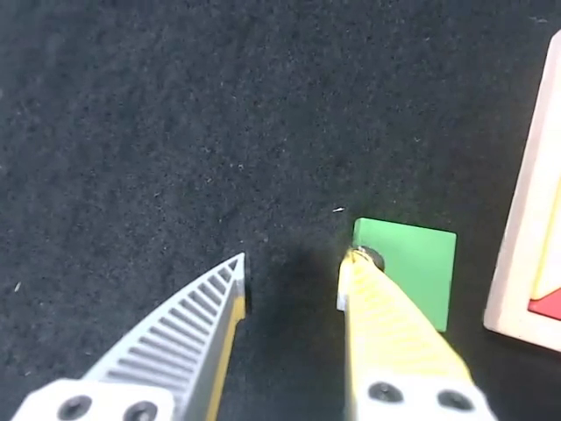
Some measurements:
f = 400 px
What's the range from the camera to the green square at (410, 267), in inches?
5.5in
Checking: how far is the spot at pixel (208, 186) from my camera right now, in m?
0.154m
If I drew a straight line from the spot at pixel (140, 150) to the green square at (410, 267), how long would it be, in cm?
11.0cm
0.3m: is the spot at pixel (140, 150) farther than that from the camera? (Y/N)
N
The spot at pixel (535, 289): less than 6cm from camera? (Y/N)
N
